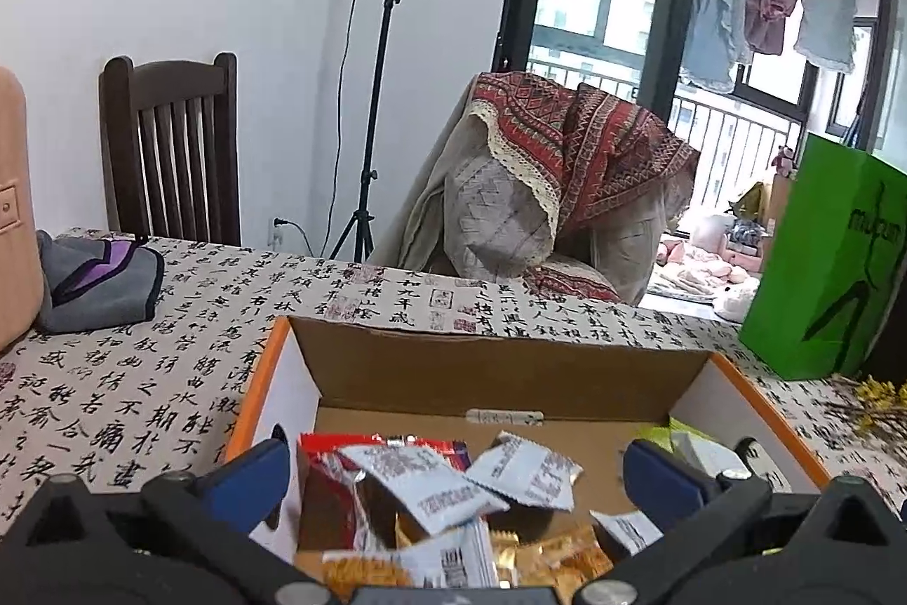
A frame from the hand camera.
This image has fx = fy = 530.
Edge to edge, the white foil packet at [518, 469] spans 6 cm.
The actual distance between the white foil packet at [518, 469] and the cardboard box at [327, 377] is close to 14 cm.
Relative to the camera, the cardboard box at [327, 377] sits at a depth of 35 cm.
